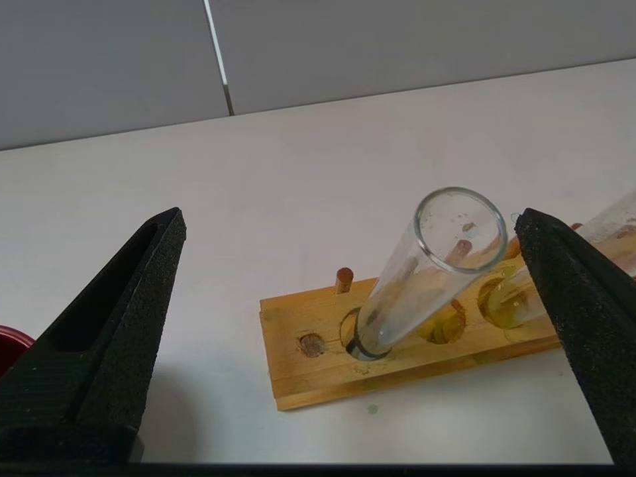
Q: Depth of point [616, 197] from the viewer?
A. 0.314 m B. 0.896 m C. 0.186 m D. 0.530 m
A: A
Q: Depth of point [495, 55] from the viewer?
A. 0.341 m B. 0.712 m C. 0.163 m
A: A
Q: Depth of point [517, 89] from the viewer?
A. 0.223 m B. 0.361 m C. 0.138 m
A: B
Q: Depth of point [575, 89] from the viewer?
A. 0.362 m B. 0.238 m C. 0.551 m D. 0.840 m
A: A
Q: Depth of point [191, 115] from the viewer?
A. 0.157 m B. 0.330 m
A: B
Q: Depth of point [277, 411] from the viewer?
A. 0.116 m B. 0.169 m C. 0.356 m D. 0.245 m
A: D
